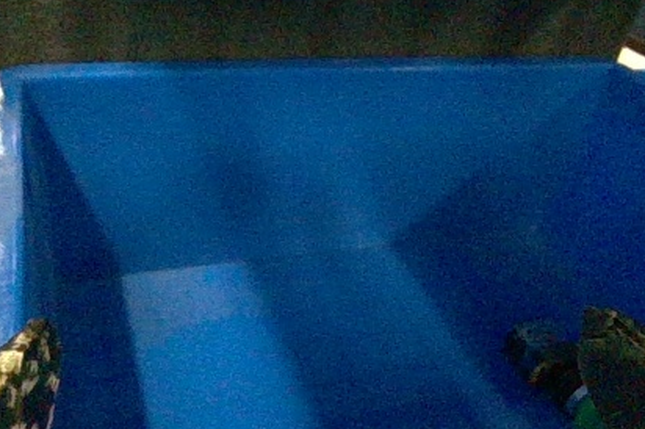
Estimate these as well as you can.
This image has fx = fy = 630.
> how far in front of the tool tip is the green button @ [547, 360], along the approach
22.2 cm
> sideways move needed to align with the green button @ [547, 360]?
17.5 cm right
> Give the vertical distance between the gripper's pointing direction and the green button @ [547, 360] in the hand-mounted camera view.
23.5 cm down
